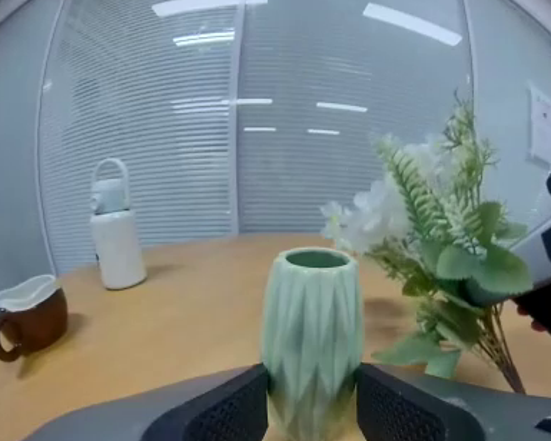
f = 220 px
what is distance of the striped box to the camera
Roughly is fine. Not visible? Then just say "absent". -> absent
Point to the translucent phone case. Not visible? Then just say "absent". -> absent
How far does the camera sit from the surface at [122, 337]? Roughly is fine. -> 21 centimetres
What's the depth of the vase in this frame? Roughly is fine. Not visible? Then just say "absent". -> 7 centimetres
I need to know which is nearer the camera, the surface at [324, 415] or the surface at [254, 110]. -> the surface at [324, 415]
